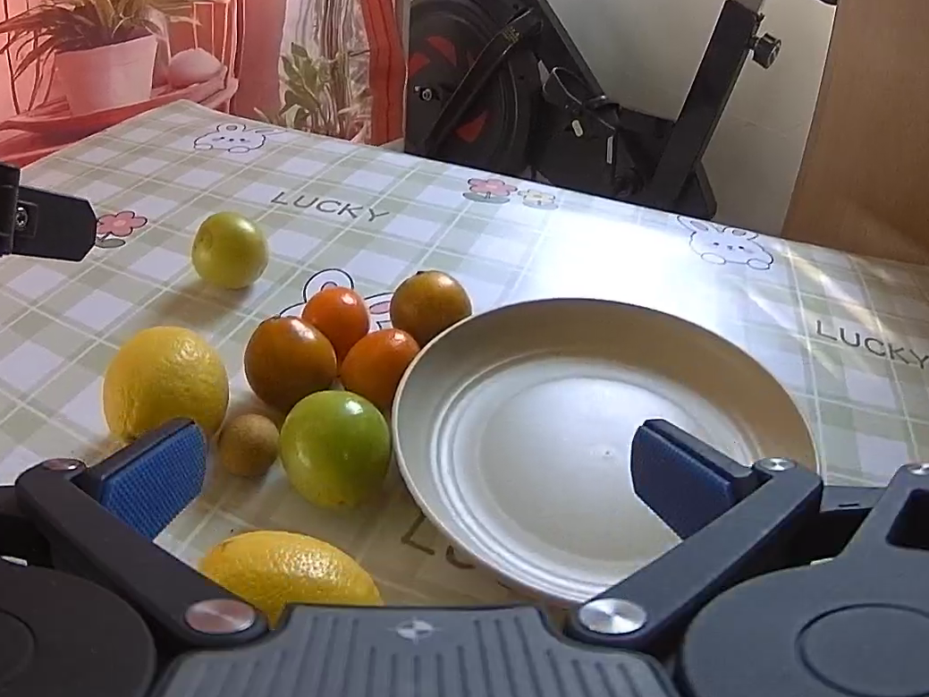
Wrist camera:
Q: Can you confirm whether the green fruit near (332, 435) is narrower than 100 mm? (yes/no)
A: yes
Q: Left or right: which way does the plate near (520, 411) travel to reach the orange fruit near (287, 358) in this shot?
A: left
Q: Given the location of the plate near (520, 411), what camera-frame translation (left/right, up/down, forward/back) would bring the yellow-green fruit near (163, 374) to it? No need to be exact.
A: right: 151 mm / down: 25 mm / forward: 54 mm
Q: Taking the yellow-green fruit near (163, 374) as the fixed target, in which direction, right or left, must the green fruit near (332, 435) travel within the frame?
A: left
